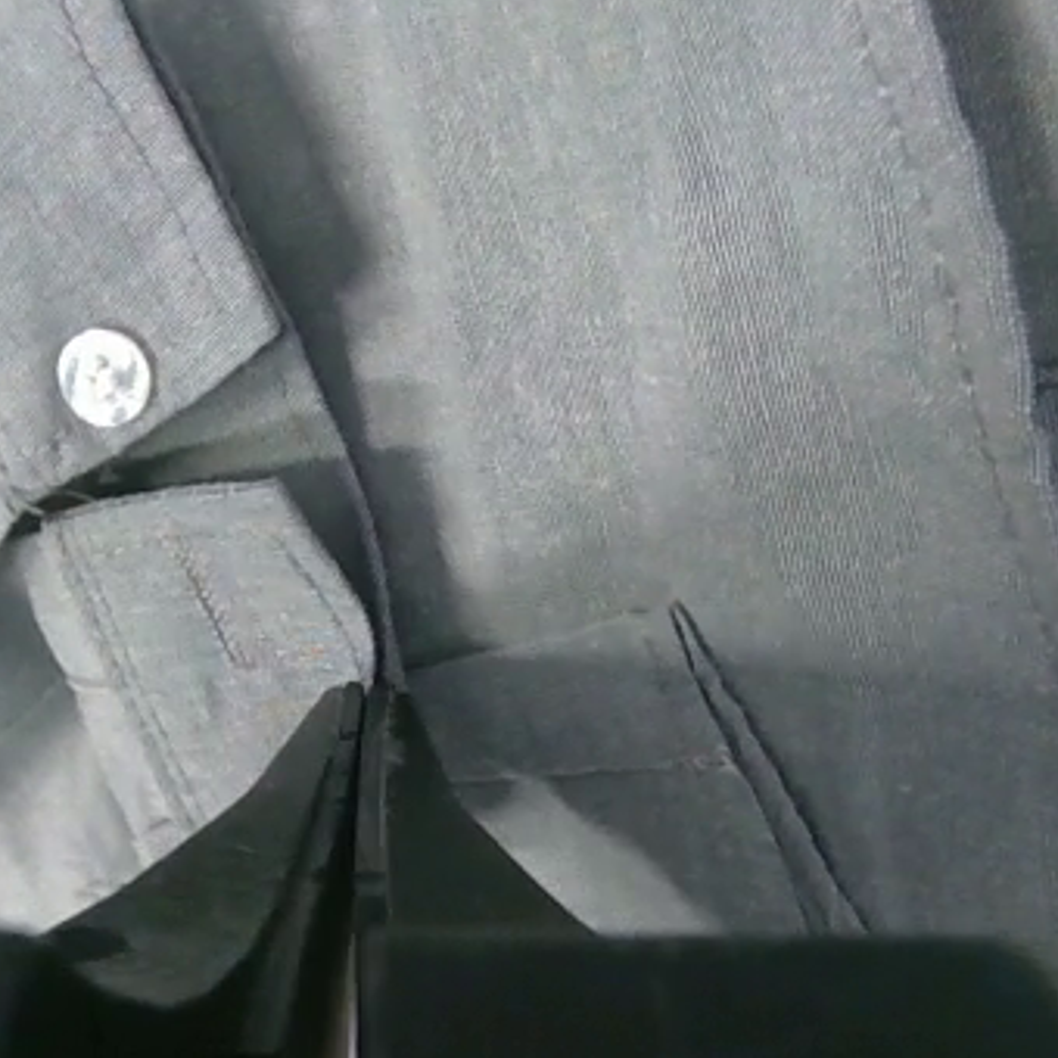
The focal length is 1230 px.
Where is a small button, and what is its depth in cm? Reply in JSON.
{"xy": [107, 368], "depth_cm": 14.5}
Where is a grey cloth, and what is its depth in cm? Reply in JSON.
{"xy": [720, 290], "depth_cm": 11.4}
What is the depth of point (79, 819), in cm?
20.1
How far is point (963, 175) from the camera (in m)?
0.10
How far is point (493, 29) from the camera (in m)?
0.12
